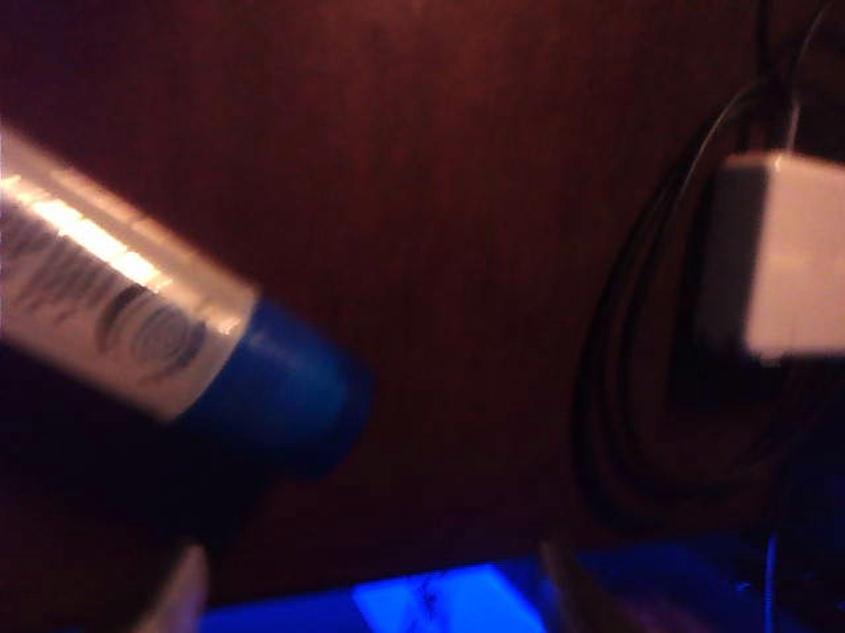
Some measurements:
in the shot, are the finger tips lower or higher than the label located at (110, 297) Lower.
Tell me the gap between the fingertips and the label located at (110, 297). 76 millimetres.
